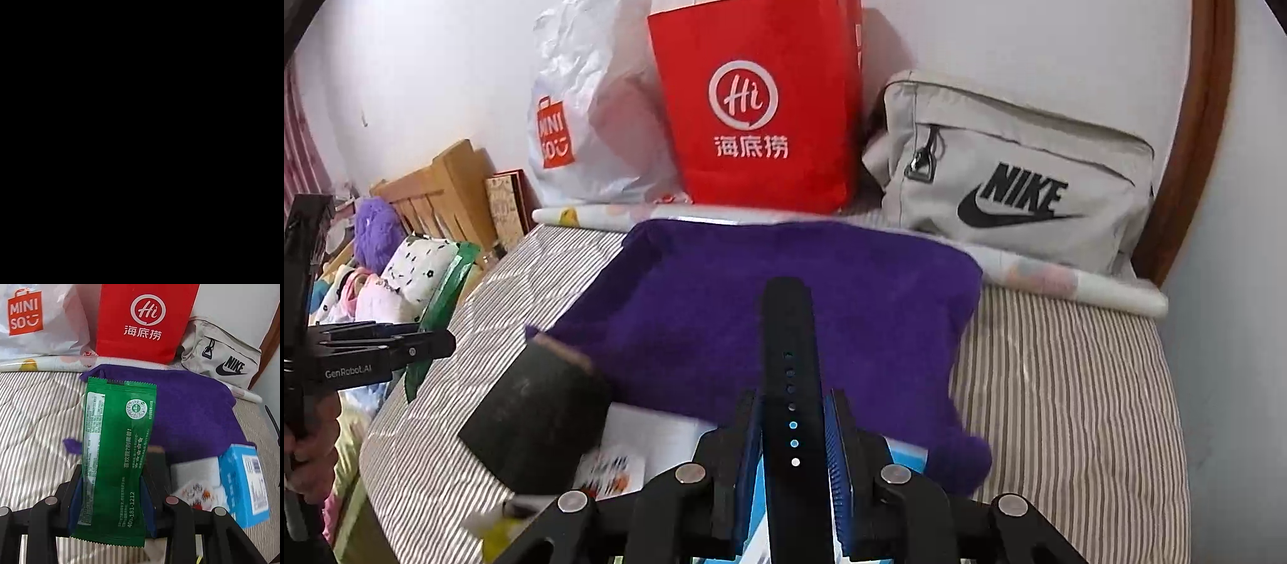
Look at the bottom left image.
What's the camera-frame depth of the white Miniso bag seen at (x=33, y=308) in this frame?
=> Roughly 21.3 cm.
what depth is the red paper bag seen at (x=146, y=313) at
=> About 33.3 cm from the camera.
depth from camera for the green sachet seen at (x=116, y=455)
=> About 10.3 cm from the camera.
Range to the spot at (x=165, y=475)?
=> Approximately 20.0 cm.
